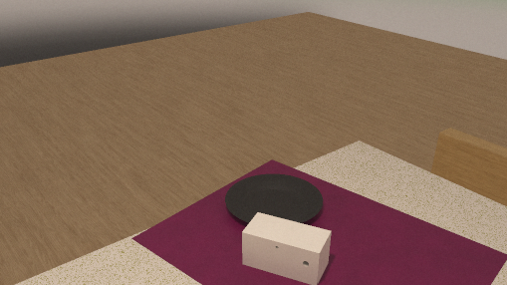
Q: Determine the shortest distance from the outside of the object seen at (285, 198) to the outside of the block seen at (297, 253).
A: 27 millimetres
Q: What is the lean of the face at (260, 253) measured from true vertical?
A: 0°
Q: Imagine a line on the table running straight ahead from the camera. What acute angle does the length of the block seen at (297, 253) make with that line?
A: 65°
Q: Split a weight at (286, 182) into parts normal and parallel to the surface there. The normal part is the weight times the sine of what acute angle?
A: 72°
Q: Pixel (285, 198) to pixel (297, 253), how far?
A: 231 millimetres
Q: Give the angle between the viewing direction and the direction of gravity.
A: 64°
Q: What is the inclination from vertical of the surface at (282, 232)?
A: 90°
